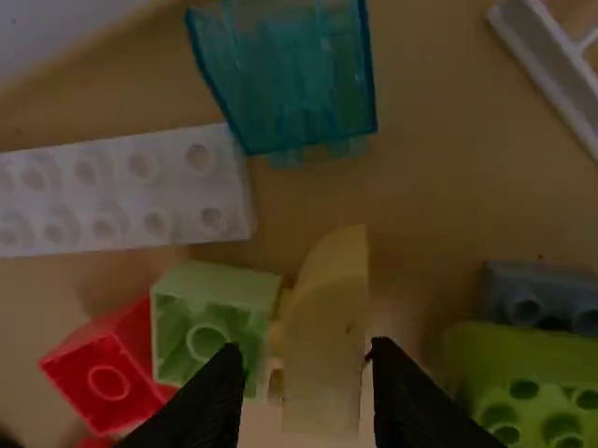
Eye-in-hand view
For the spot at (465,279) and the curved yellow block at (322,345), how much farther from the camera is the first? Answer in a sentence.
The spot at (465,279) is farther by 2.6cm.
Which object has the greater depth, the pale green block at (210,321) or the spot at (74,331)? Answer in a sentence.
It's the spot at (74,331).
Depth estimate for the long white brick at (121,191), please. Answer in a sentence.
It's about 10.7cm away.
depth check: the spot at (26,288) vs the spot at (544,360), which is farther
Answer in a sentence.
The spot at (26,288) is farther.
